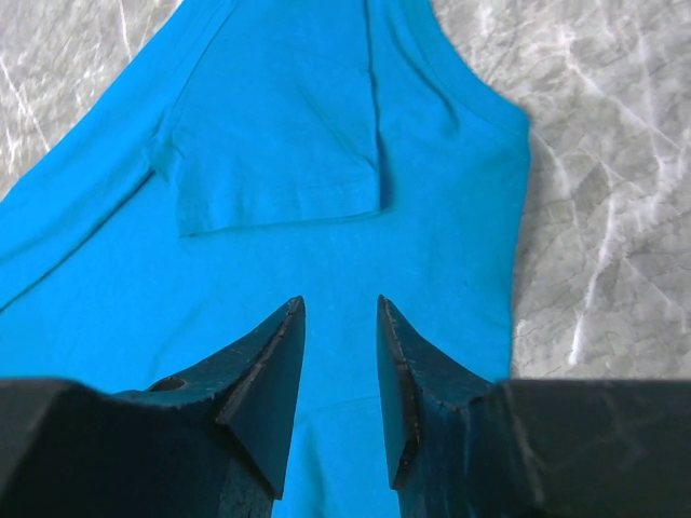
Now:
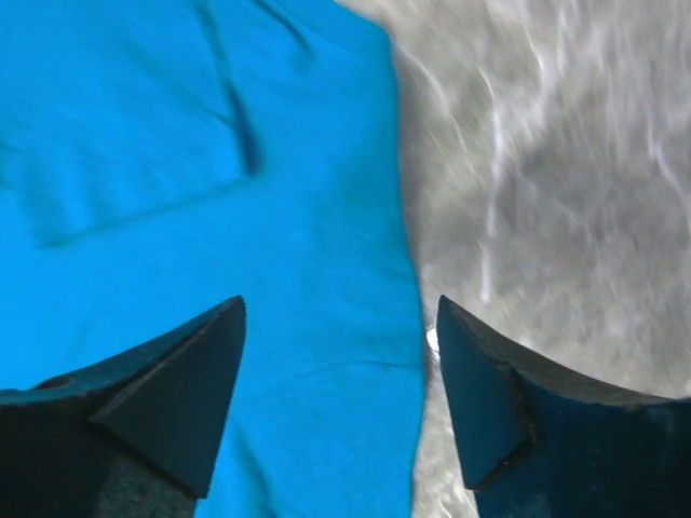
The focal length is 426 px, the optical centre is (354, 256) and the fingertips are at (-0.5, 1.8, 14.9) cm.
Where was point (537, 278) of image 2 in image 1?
[626, 354]
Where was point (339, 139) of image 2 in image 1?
[466, 197]
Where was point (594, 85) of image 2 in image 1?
out of view
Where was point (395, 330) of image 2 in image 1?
[481, 372]
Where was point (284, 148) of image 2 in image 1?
[415, 194]
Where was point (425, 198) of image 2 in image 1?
[533, 262]
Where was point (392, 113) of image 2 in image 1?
[520, 184]
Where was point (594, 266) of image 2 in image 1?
[685, 353]
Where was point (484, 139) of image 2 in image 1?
[596, 222]
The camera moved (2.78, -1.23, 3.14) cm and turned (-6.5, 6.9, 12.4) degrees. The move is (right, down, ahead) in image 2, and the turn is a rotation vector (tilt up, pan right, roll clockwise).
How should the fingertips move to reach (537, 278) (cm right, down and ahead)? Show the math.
Match in image 1: (626, 354)
Lens distortion: small
With the camera's turn undone = (626, 354) rotated by (6.5, -6.9, -12.4) degrees = (565, 249)
Disparity in y = 249 - 278 = -29 px
Pixels from centre = 249 - 256 = -7 px
Depth = (focal length * move down - pixels from centre * move ahead) / disparity = (426 * (-1.23) - (-7) * 3.14) / (-29) = (-523.98 - (-21.98)) / (-29) = -502 / (-29) = 17.3 cm
Right of the camera = (x - centre x) * depth / focal length = (537 - 354) * 17.3 / 426 = 7.4 cm
Down from the camera = (y - centre y) * depth / focal length = (278 - 256) * 17.3 / 426 = 0.9 cm
From the fingertips = (right, down, depth) - fingertips = (7.4, 0.9, 17.3) - (-0.5, 1.8, 14.9) = (7.9, -0.9, 2.4) cm
If I closed now, would that point be between the fingertips? no
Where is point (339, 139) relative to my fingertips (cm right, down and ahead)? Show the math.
Match in image 1: (466, 197)
Lens distortion: small
With the camera's turn undone = (466, 197) rotated by (6.5, -6.9, -12.4) degrees = (395, 131)
Disparity in x = 395 - 339 = 56 px
Pixels from centre = 395 - 354 = 41 px
Depth = (focal length * move right - pixels from centre * move ahead) / disparity = (426 * 2.78 - 41 * 3.14) / 56 = (1184.28 - 128.74) / 56 = 1055.54 / 56 = 18.8 cm
Right of the camera = (x - centre x) * depth / focal length = (339 - 354) * 18.8 / 426 = -0.7 cm
Down from the camera = (y - centre y) * depth / focal length = (139 - 256) * 18.8 / 426 = -5.2 cm
From the fingertips = (right, down, depth) - fingertips = (-0.7, -5.2, 18.8) - (-0.5, 1.8, 14.9) = (-0.2, -7.0, 3.9) cm
If I closed now, would that point be between the fingertips? no
